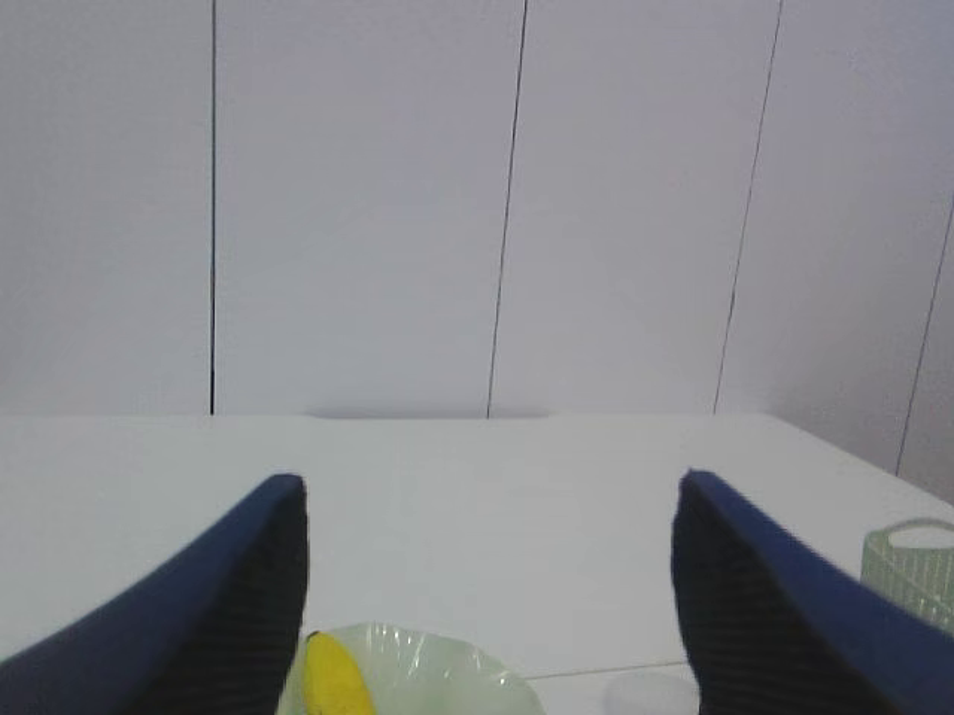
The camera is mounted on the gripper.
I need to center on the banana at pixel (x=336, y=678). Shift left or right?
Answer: Left.
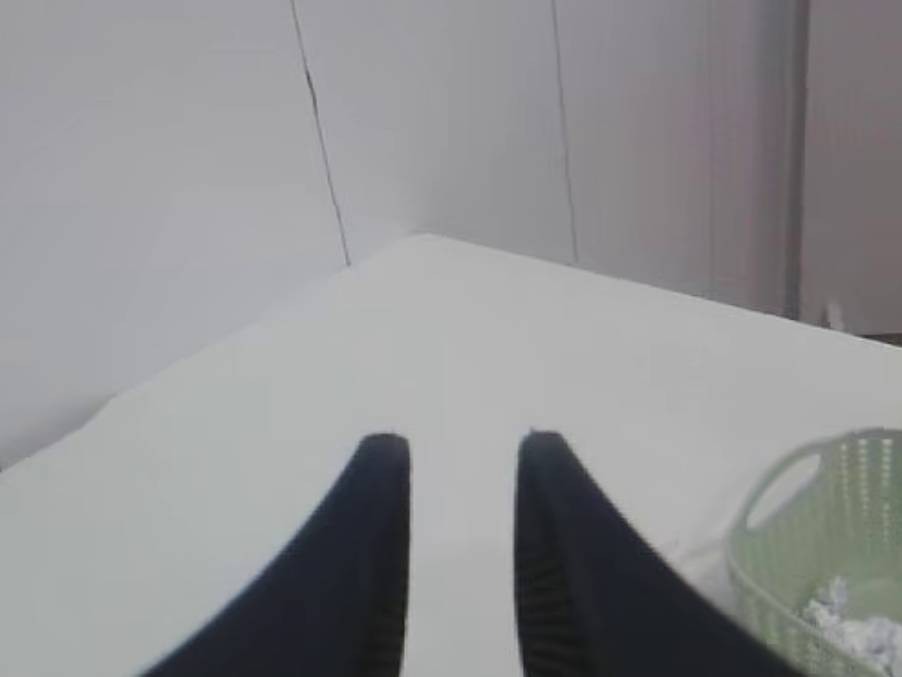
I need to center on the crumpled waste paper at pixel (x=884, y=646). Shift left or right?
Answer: Right.
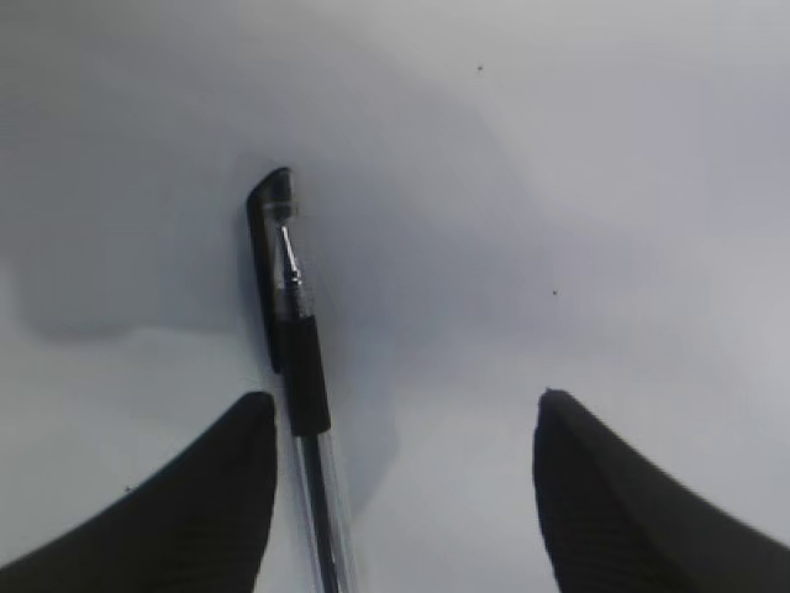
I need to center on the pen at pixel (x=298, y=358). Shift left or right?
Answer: Left.
